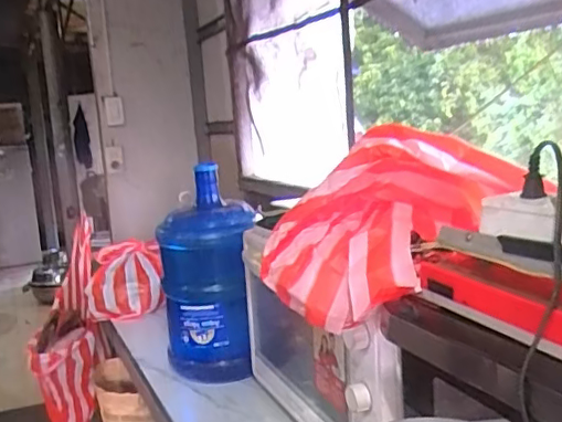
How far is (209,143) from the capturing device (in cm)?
291.4

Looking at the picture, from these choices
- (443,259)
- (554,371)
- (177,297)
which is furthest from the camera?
(177,297)

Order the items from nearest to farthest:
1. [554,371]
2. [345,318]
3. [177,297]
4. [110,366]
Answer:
1. [554,371]
2. [345,318]
3. [177,297]
4. [110,366]

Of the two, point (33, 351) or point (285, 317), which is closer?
point (285, 317)

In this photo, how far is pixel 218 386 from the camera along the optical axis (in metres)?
1.442

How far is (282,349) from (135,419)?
84.0 centimetres

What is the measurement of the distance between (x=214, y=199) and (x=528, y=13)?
1.298m

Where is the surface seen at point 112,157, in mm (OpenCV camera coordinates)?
(-755, -239, 2777)

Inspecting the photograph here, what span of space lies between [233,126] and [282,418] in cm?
166.0

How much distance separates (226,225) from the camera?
4.380 feet

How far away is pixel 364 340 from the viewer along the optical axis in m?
0.887

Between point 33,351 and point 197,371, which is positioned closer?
point 197,371

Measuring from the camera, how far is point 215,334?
139.1 centimetres

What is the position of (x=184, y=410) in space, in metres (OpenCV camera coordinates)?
(-0.227, 0.471, 1.474)

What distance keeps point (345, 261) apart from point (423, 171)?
17.6cm

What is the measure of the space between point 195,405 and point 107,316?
55.6cm

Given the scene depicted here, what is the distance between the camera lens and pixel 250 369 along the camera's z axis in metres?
1.399

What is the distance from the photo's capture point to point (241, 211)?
137.5 cm

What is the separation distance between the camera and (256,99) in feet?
7.580

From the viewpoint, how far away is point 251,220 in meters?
1.333

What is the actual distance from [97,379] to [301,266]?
1.473 metres

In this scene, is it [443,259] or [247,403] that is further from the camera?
[247,403]

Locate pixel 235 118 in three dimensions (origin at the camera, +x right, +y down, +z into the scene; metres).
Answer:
(-0.184, -0.376, 2.546)
